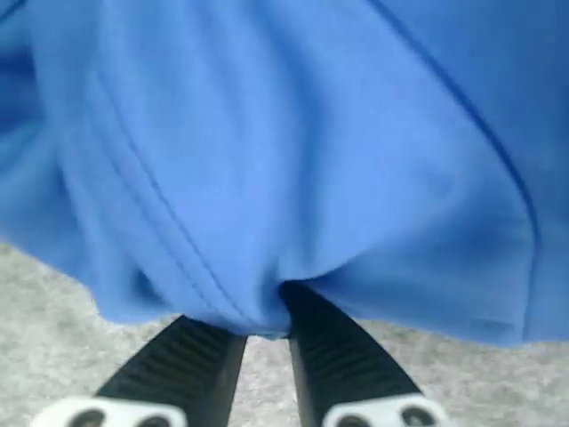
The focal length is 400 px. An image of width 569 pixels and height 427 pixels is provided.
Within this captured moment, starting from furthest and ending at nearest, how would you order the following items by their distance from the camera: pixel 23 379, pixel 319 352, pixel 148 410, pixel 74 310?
pixel 23 379
pixel 74 310
pixel 319 352
pixel 148 410

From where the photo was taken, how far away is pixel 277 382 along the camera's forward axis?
0.14m

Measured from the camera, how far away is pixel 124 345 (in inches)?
5.30

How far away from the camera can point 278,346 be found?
0.13 m

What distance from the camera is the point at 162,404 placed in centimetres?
7.8

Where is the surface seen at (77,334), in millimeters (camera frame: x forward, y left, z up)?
(132, 71, -40)

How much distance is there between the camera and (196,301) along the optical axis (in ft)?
0.34

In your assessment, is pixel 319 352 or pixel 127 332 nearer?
pixel 319 352

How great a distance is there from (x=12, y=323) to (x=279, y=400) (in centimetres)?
9.3

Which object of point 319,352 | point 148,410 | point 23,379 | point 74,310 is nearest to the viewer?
point 148,410

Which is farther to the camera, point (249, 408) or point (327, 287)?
point (249, 408)

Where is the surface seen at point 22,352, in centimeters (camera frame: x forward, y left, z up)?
(13.7, 9.3, -4.8)

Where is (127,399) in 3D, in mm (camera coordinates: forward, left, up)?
(78, 32, -36)

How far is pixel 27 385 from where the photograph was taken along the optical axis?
0.485ft

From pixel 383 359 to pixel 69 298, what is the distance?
3.72 inches

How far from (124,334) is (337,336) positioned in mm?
74

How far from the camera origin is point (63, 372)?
5.62 inches

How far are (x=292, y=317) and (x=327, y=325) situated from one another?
10 millimetres

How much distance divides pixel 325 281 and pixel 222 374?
38 mm

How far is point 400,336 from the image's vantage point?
0.419ft

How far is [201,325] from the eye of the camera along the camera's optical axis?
0.10 metres

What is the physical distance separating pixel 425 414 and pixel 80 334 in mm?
110

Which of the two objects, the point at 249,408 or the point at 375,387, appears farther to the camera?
the point at 249,408
